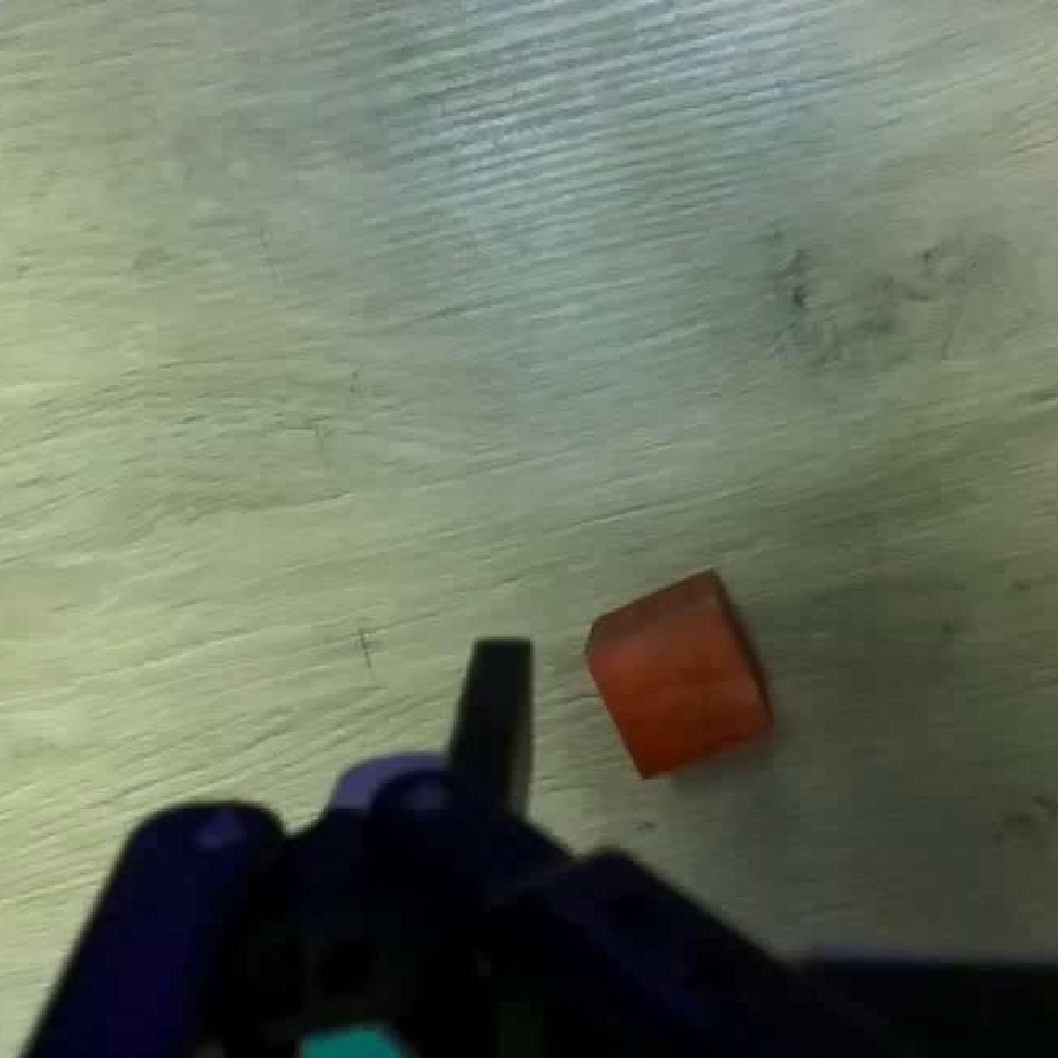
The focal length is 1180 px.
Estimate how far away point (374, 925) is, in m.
0.115
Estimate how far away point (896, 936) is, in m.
0.362
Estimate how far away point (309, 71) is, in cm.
32.4
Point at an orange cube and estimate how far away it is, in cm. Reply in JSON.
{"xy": [679, 683], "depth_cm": 30.3}
